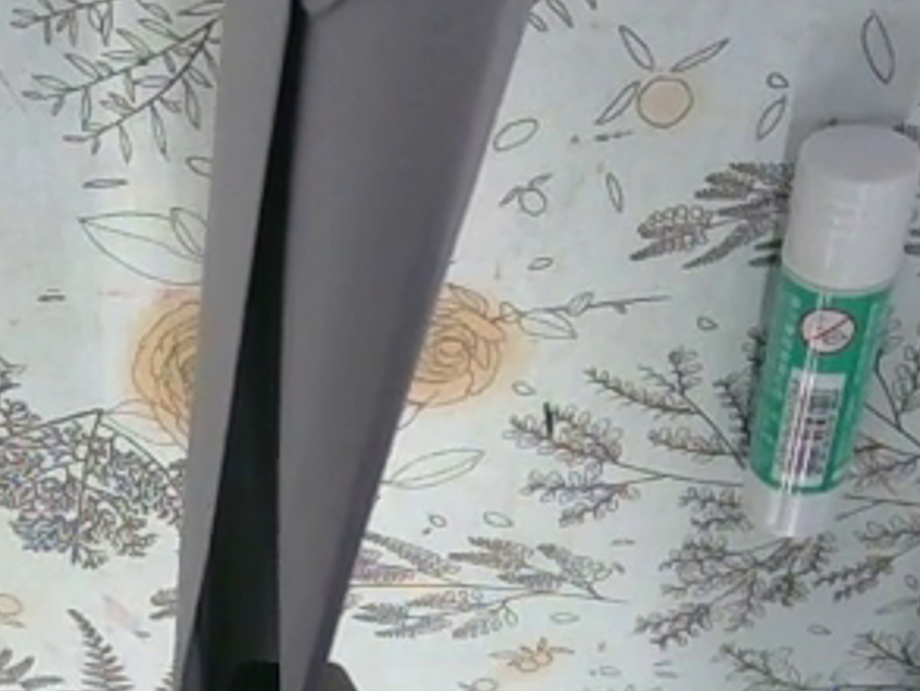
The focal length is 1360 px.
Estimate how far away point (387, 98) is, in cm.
9.0
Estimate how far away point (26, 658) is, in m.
0.34
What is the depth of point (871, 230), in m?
0.23
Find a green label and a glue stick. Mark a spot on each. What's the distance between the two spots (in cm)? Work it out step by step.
Green label: at (827, 328), depth: about 24.0 cm
Glue stick: at (865, 161), depth: about 22.5 cm
Gap in the image plane: about 2.6 cm
Depth gap = 24.0 - 22.5 = 1.5 cm
Total distance = sqrt(gap in the image plane^2 + depth gap^2) = sqrt(2.6^2 + 1.5^2) = 3.0 cm
